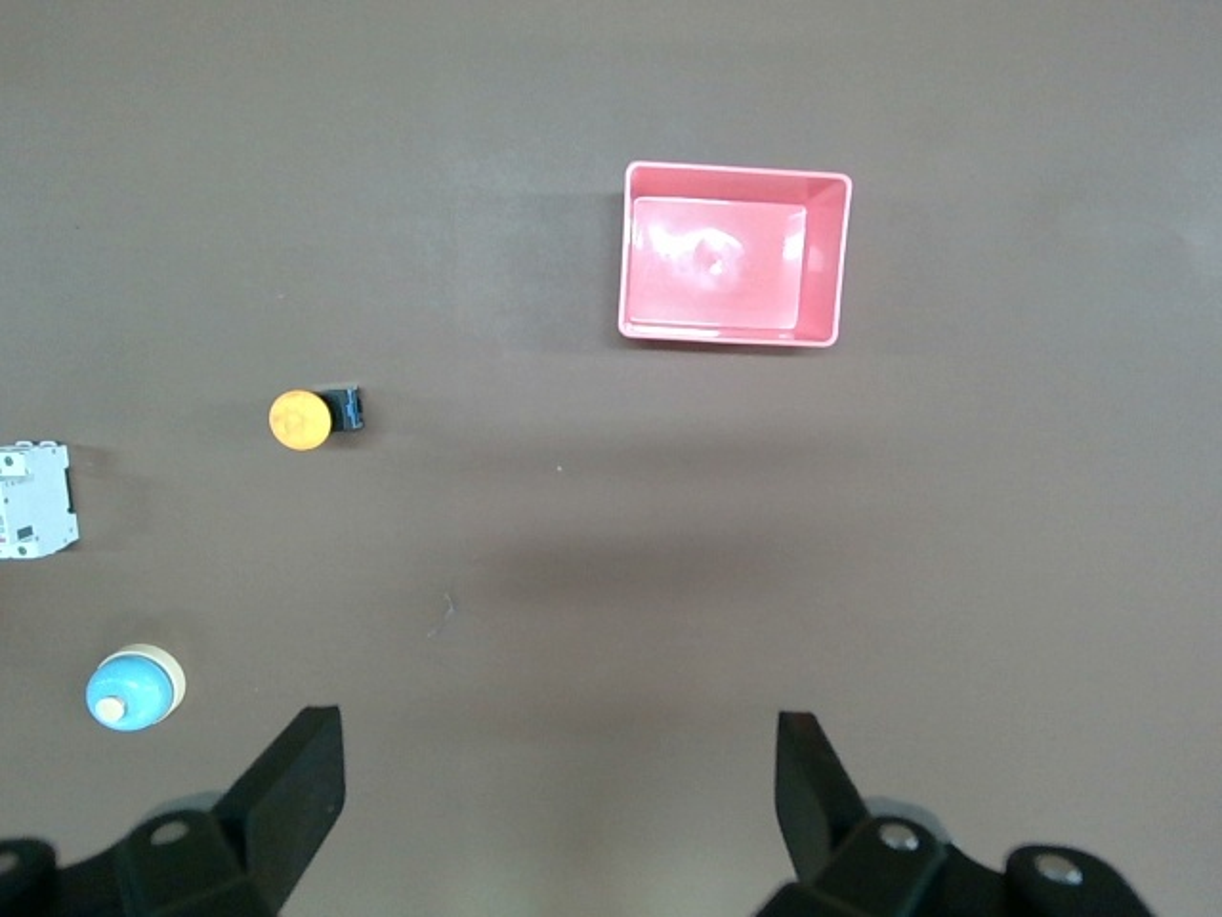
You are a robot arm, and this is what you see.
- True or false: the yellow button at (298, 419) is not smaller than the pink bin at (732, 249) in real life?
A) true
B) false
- B
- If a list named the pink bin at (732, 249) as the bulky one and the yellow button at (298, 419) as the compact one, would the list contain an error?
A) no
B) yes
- A
